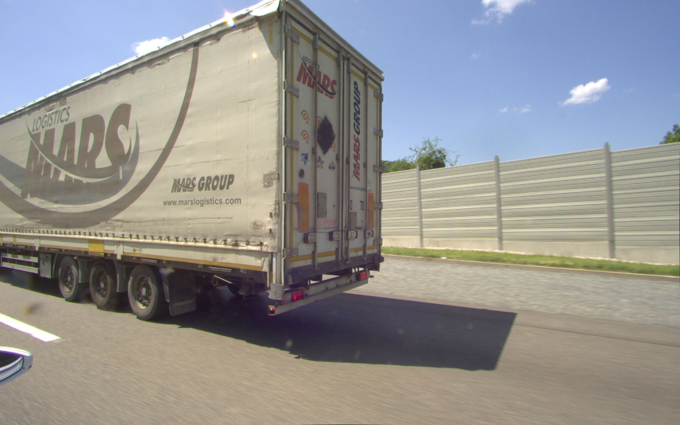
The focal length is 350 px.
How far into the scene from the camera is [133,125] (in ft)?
17.8

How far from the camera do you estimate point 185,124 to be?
475cm

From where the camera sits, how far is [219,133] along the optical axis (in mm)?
4357

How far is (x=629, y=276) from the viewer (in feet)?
29.6

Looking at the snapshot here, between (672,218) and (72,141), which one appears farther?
(672,218)

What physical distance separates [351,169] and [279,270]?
151 cm

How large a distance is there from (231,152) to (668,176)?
14978 millimetres

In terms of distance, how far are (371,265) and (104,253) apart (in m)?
4.57

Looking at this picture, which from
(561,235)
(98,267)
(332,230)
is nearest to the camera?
(332,230)

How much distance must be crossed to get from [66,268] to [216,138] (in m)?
4.98

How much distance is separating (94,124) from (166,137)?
2299mm

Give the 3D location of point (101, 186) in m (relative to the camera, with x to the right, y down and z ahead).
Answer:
(-4.12, -0.54, 6.00)

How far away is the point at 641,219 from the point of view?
1261 centimetres

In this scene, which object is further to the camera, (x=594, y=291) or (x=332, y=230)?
(x=594, y=291)

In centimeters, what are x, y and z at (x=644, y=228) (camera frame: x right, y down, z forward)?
(1097, 33, 1254)

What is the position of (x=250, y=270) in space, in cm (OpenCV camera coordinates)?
(-107, 58, 412)

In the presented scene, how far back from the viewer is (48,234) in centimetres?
709

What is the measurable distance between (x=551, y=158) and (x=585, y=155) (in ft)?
3.77

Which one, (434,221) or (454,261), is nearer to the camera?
(454,261)

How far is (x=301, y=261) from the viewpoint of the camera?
372 cm

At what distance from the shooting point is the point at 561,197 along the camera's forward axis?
1420cm

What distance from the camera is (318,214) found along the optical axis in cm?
372

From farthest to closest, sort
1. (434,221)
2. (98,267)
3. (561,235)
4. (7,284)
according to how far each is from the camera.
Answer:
(434,221) → (561,235) → (7,284) → (98,267)
